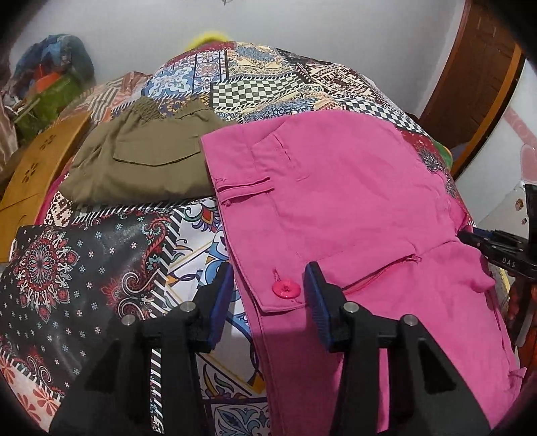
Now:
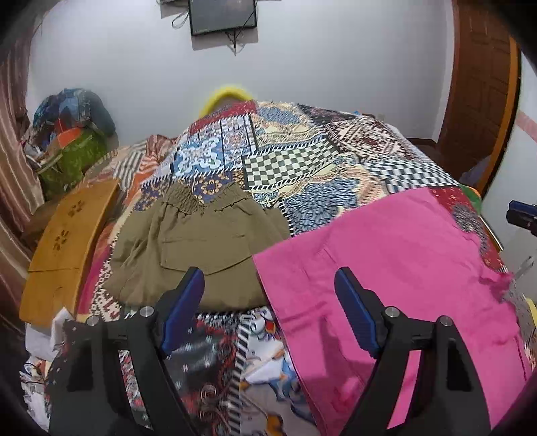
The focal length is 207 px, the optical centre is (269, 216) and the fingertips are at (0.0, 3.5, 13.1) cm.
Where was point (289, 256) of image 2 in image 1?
[237, 138]
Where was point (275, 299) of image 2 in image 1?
[215, 170]
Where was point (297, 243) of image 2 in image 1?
[247, 129]
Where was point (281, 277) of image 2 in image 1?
[226, 156]
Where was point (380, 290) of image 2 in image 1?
[330, 183]
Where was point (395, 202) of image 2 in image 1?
[353, 116]
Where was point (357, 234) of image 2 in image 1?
[309, 129]
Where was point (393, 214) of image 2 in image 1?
[350, 124]
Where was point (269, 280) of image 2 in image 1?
[213, 157]
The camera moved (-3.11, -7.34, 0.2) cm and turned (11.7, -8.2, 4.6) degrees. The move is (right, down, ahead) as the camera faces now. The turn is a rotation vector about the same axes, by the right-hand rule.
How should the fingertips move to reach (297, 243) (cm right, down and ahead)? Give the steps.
Match in image 1: (247, 129)
Lens distortion: too large to triangulate
Depth by eye: about 20.8 cm
Right of the camera = (x - centre x) * depth / focal length = (297 - 269) * 20.8 / 207 = 2.8 cm
Down from the camera = (y - centre y) * depth / focal length = (243 - 216) * 20.8 / 207 = 2.7 cm
From the fingertips = (right, down, depth) - fingertips = (2.8, 2.7, 20.8) - (0.0, 3.5, 13.1) = (2.8, -0.8, 7.7) cm
Would closing now pinch that exact spot? no
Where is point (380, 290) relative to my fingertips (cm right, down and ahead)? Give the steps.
Match in image 1: (330, 183)
Lens distortion: too large to triangulate
Depth by eye: about 17.5 cm
Right of the camera: about 11.0 cm
Down from the camera: about 7.5 cm
From the fingertips = (right, down, depth) - fingertips = (11.0, 7.5, 17.5) - (0.0, 3.5, 13.1) = (11.0, 4.0, 4.4) cm
Would closing now pinch that exact spot? no
